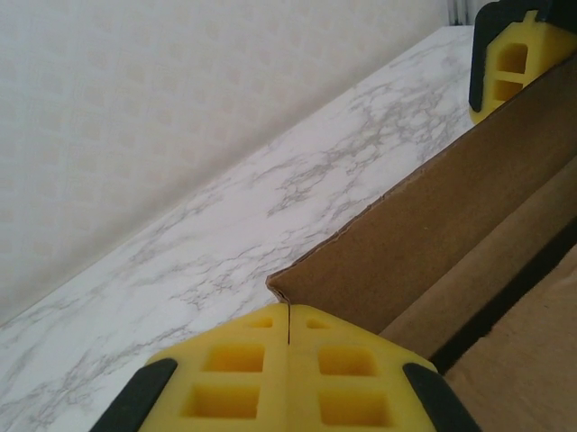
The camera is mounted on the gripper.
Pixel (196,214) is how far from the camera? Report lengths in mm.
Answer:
526 mm
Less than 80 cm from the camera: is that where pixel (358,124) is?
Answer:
yes
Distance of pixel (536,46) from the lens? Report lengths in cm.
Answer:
11.8 cm
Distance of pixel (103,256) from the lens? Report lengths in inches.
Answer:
21.4 in
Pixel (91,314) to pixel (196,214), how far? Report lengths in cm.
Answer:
18.9 cm
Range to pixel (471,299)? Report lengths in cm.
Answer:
12.9 cm
